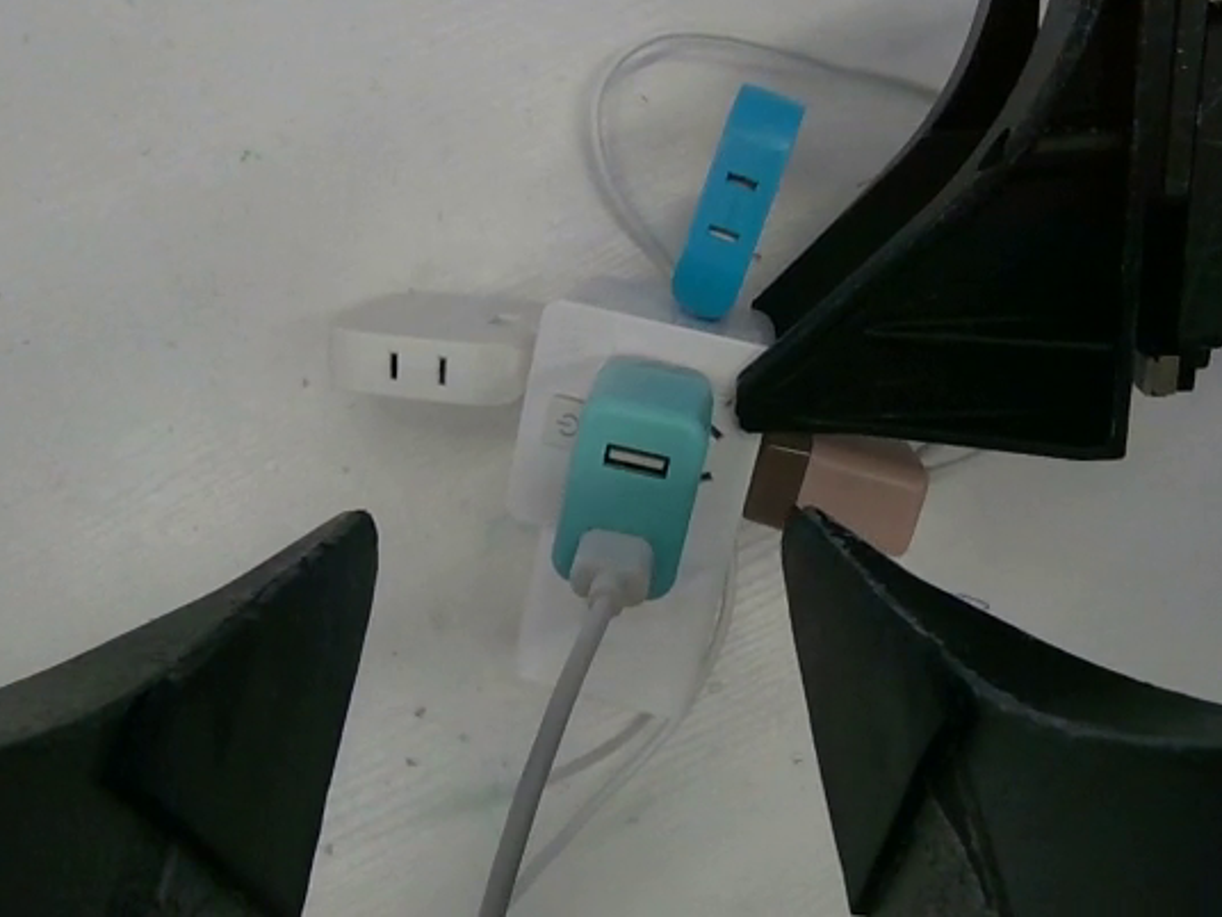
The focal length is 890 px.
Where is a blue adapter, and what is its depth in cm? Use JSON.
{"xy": [735, 199], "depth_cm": 20.3}
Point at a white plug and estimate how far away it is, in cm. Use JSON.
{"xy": [427, 350], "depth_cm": 22.0}
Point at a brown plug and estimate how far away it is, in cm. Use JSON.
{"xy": [842, 493], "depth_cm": 22.6}
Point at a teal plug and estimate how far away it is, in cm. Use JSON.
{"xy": [634, 473], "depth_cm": 16.9}
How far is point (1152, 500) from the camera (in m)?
0.306
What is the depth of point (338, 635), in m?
0.128
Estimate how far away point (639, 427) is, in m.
0.167
